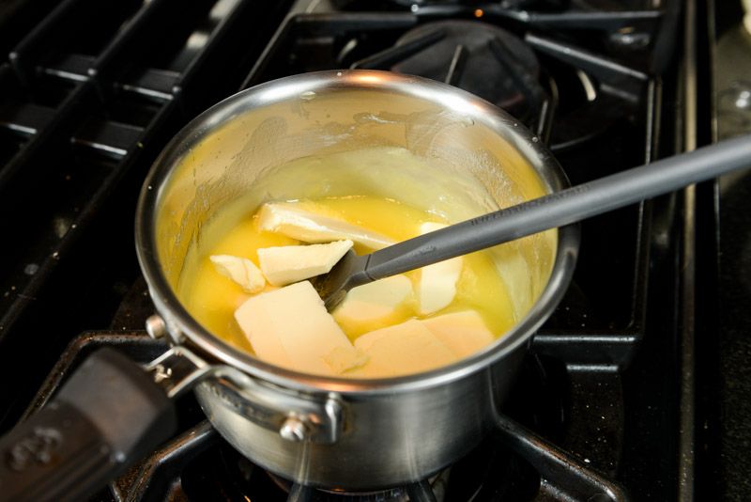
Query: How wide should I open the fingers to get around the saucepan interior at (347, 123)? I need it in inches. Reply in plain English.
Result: About 6.1 inches.
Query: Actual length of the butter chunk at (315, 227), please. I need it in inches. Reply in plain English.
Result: It comes to about 2.2 inches.
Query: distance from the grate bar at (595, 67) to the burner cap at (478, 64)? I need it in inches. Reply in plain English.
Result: About 2.1 inches, straight-line.
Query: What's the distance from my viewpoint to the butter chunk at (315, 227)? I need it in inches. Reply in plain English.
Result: It's roughly 18.3 inches from the lens.
